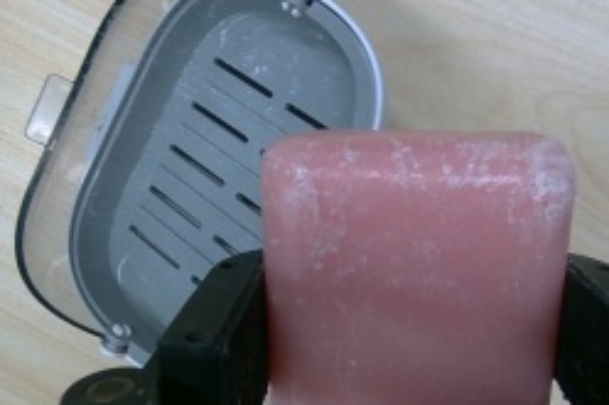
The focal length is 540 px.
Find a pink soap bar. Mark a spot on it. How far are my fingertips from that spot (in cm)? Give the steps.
Where the fingertips would meet: pixel (404, 288), depth ≈ 11.2 cm
Pink soap bar: pixel (416, 219), depth ≈ 7.9 cm
Forward = object depth − fingertip depth = 7.9 − 11.2 = -3.3 cm
Right of the fingertips ≈ -0.1 cm
Down from the fingertips ≈ -1.2 cm
Distance = √(forward² + right² + down²) = √((-3.3)² + (-0.1)² + (-1.2)²) = 3.5 cm
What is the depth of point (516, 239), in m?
0.080
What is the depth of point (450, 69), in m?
0.194
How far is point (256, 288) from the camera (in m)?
0.085
